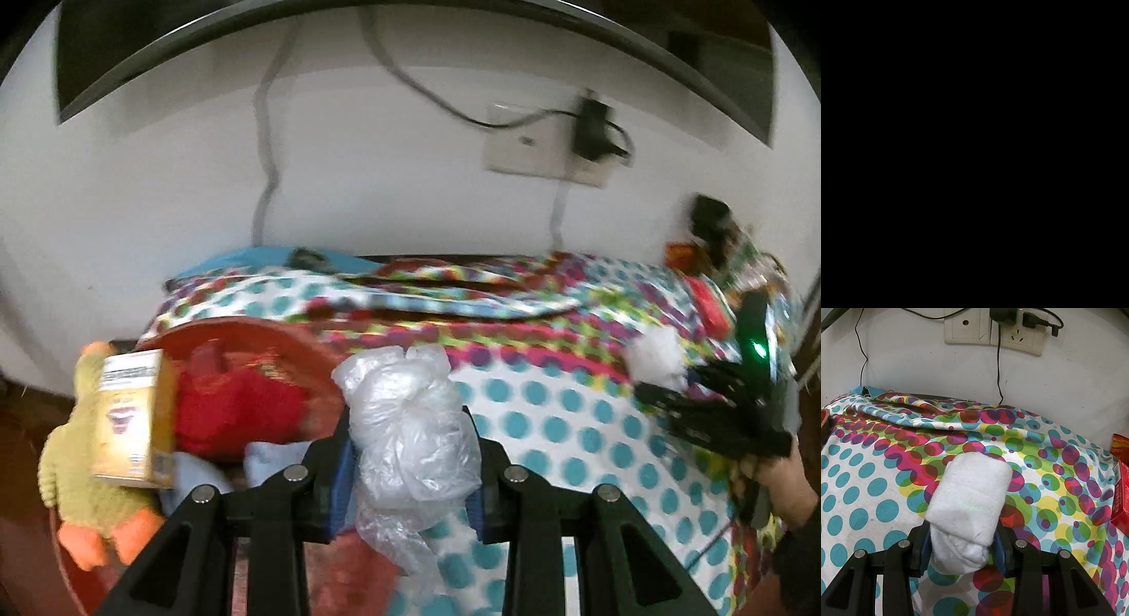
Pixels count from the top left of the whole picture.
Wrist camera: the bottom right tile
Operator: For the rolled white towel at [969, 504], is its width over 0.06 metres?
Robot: no
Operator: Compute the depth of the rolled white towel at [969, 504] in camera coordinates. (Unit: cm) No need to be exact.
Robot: It's 8 centimetres away.
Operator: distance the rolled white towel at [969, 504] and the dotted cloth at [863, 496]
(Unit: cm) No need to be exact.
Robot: My estimate is 13 centimetres.
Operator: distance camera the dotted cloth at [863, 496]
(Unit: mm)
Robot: Roughly 141 millimetres from the viewpoint.
